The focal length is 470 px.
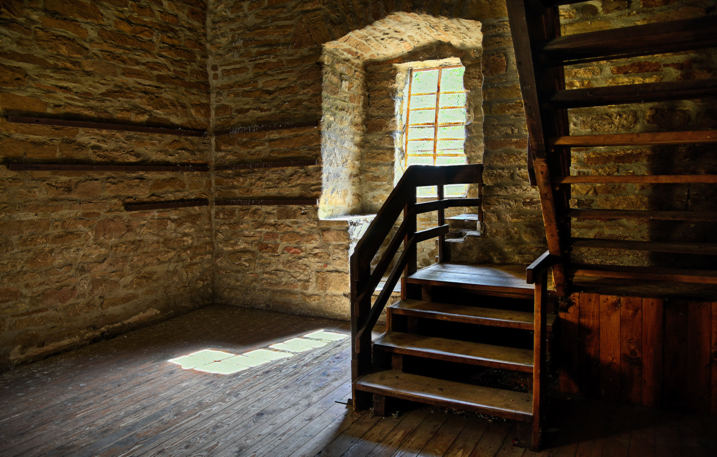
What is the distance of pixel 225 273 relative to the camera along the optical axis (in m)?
4.84

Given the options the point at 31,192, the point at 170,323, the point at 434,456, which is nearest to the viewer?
the point at 434,456

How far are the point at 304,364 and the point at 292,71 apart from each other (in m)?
2.69

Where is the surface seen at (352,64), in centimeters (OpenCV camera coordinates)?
(-7, -168, 479)

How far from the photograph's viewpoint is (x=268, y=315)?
4492mm

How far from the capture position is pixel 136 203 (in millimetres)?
4074

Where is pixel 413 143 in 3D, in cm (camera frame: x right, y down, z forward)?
(61, -95, 519)

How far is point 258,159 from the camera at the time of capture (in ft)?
15.1

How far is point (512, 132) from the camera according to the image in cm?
354

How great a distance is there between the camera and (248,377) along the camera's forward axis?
308cm

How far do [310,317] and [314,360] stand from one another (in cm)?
108

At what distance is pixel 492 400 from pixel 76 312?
3.17 meters

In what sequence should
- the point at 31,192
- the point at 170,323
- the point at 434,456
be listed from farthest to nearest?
1. the point at 170,323
2. the point at 31,192
3. the point at 434,456

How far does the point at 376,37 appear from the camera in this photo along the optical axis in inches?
173

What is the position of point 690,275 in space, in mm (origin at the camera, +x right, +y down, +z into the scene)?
(1729, 243, 2426)

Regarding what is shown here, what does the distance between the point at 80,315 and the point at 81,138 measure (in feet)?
4.55

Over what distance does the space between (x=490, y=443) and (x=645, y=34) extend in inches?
73.9

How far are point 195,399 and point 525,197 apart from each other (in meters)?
2.67

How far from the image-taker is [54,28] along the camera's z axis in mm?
3453

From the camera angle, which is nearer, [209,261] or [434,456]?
[434,456]

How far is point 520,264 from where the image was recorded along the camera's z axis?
3.58 metres

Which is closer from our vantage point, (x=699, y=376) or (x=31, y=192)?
(x=699, y=376)
